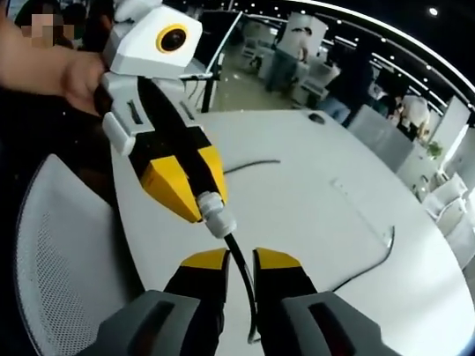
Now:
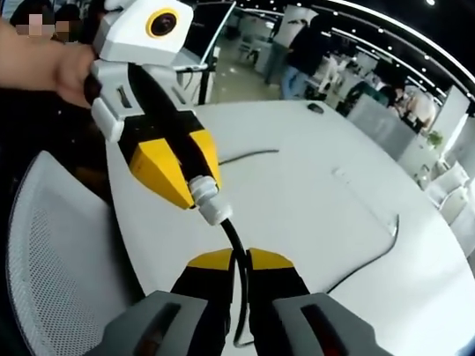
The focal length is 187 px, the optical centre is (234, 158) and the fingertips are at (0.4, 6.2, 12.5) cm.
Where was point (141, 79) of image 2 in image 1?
[151, 93]
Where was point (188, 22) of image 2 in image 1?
[197, 37]
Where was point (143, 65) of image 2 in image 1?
[152, 79]
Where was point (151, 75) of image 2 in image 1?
[160, 89]
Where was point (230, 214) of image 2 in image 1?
[234, 229]
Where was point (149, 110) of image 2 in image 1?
[159, 126]
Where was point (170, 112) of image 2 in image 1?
[179, 127]
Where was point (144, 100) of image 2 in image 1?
[154, 116]
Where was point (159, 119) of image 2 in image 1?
[168, 135]
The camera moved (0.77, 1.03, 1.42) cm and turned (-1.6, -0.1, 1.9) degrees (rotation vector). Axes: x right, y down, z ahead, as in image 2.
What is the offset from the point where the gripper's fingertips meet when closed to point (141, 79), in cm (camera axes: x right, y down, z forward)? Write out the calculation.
In image 1: (151, 93)
Lens distortion: too large to triangulate
Depth ≈ 13.8 cm
Right of the camera ≈ -8.2 cm
Down from the camera ≈ -6.9 cm
Offset = (right, down, depth) − fingertips = (-8.2, -6.9, 13.8) − (0.4, 6.2, 12.5) = (-8.6, -13.1, 1.3) cm
If I closed now, would that point be between the fingertips? no
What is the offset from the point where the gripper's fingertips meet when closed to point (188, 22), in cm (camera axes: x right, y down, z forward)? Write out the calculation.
In image 1: (197, 37)
Lens distortion: too large to triangulate
Depth ≈ 13.1 cm
Right of the camera ≈ -4.2 cm
Down from the camera ≈ -12.3 cm
Offset = (right, down, depth) − fingertips = (-4.2, -12.3, 13.1) − (0.4, 6.2, 12.5) = (-4.6, -18.5, 0.6) cm
If I closed now, would that point be between the fingertips? no
